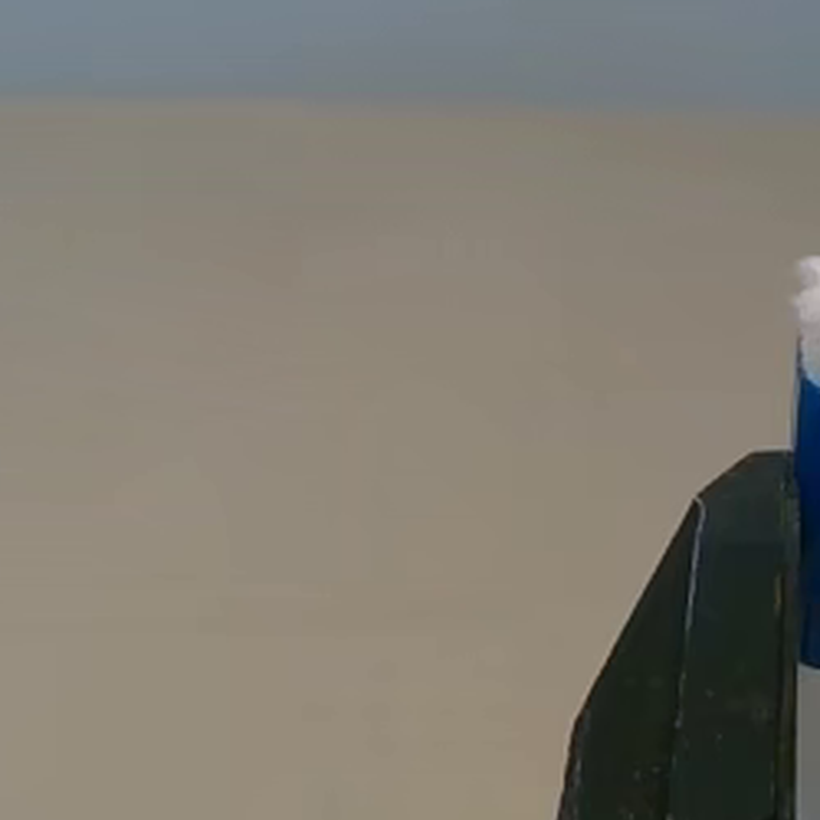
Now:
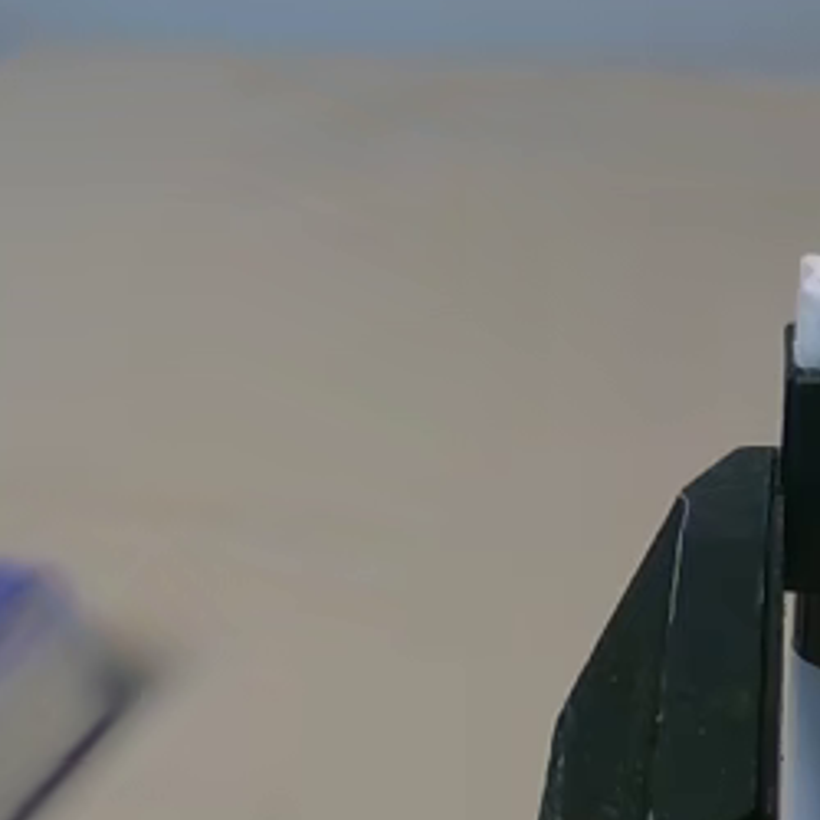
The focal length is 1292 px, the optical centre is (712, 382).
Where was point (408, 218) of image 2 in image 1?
out of view
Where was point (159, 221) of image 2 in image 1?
out of view
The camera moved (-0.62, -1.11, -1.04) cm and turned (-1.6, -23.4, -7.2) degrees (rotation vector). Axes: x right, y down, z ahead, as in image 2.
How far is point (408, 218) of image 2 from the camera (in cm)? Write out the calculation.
Match in image 1: out of view, so can't triangulate
Estimated depth ≈ 77.3 cm
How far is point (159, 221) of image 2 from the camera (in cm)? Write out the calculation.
Match in image 1: out of view, so can't triangulate
Estimated depth ≈ 78.5 cm
